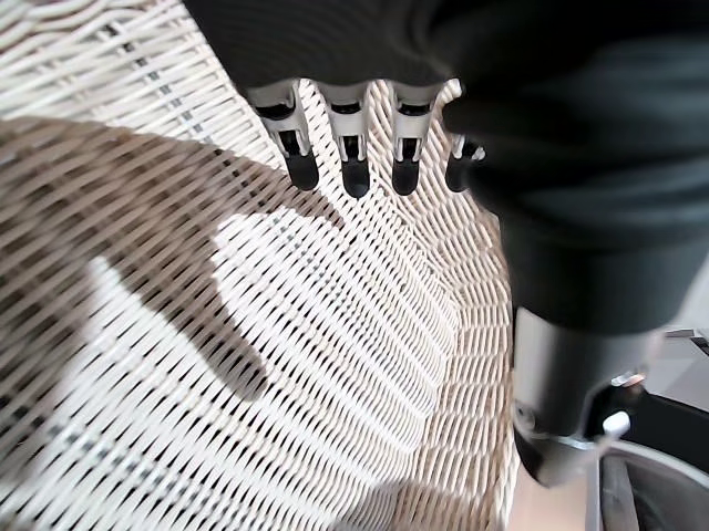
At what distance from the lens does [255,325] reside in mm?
170

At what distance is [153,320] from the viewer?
137 millimetres

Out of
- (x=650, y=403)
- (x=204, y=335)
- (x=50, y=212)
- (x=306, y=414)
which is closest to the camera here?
(x=50, y=212)

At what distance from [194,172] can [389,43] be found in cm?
12.1

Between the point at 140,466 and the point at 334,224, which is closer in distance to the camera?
the point at 140,466

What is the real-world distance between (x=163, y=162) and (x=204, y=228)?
3.0cm

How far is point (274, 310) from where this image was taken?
179 mm

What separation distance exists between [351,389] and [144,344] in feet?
0.389

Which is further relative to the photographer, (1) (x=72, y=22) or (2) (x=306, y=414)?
(2) (x=306, y=414)

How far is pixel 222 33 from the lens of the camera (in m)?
0.068

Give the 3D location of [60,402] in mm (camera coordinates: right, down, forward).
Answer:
(-99, 39, 115)

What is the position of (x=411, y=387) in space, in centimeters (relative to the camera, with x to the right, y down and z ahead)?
(3.7, 7.6, 25.6)

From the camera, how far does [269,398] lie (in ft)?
0.562

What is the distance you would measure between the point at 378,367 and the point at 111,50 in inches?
8.10

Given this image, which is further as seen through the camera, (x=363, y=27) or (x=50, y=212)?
(x=50, y=212)

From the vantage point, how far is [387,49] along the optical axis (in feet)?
0.209

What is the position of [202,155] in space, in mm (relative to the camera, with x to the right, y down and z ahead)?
(-71, -58, 157)

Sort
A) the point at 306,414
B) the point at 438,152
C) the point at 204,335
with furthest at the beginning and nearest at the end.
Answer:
1. the point at 438,152
2. the point at 306,414
3. the point at 204,335

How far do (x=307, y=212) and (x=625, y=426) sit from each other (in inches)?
6.63

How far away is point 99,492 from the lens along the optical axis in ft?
0.394

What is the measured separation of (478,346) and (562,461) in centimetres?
22.3

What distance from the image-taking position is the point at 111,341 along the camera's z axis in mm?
126

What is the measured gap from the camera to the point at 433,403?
0.908 ft
